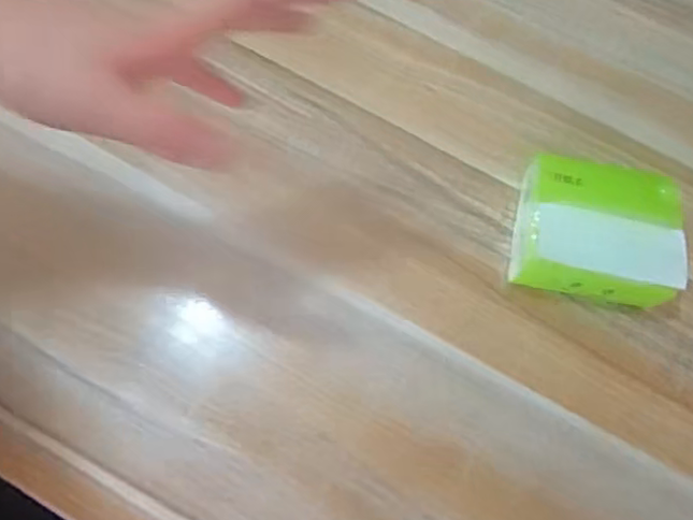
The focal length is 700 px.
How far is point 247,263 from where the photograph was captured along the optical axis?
0.517m

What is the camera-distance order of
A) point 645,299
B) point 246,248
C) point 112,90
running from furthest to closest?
1. point 246,248
2. point 645,299
3. point 112,90

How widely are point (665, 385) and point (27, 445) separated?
0.440 m

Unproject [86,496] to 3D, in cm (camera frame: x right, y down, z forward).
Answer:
(-17.3, 15.8, 47.1)

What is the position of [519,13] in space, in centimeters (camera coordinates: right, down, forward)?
(13.9, -19.9, 56.2)

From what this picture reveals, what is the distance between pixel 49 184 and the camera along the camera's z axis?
20.55 inches

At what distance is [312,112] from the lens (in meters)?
0.535

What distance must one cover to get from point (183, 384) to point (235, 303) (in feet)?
0.220

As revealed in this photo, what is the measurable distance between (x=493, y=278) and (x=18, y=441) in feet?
1.143

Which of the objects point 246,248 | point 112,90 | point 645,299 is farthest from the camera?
point 246,248

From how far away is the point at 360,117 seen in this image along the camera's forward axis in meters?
0.537

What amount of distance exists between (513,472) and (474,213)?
183mm

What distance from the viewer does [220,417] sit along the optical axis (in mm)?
487

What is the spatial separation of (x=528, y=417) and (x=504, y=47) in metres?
0.287

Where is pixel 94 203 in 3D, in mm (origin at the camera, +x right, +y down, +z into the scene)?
(-187, -42, 521)

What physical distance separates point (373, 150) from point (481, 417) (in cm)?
20.8

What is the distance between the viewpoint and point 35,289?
51.0cm

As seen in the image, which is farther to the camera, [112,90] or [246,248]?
[246,248]

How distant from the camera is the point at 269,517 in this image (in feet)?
1.537

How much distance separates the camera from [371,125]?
0.535 metres

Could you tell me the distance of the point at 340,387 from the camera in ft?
1.608

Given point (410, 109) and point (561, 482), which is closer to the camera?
point (561, 482)
